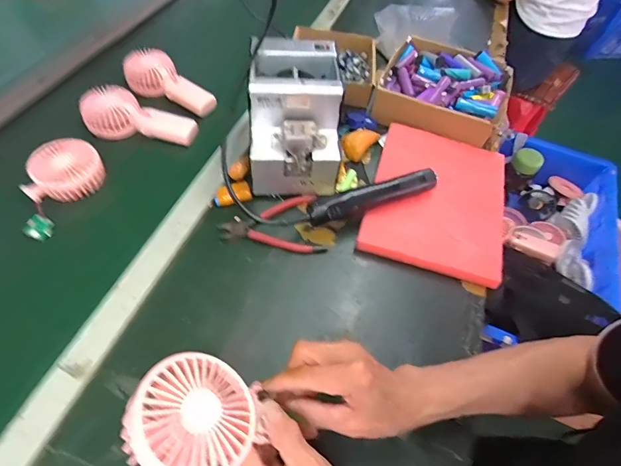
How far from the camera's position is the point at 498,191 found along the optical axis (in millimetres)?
555

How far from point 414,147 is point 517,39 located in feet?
2.394

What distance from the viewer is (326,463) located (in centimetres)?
30.3

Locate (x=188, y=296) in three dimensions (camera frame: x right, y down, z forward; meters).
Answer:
(-0.146, 0.076, 0.447)

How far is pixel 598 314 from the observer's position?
64.6 centimetres

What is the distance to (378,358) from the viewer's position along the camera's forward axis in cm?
44.2

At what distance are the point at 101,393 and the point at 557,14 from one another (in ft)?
3.927

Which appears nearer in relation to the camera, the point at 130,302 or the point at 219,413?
the point at 219,413

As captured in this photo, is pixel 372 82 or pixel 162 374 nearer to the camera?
pixel 162 374

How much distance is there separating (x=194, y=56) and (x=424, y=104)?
1.936 feet

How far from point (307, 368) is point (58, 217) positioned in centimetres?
62.8

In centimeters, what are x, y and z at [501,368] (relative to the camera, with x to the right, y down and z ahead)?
(18.8, 13.3, 36.7)

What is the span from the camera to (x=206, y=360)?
0.987ft

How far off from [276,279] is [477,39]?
2.579ft

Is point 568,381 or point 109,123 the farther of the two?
point 109,123

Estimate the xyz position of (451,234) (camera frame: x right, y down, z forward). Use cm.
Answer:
(19.8, 0.2, 52.3)

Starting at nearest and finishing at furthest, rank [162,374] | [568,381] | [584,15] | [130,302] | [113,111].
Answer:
[162,374]
[568,381]
[130,302]
[113,111]
[584,15]

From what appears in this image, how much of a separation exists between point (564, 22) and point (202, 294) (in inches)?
42.25

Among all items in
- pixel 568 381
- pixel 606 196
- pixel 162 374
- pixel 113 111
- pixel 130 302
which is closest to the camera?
pixel 162 374

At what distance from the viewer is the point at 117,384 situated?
15.54 inches

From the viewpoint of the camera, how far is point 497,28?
88.6 cm

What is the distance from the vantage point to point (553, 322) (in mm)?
646

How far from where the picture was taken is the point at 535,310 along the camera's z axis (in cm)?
65.9
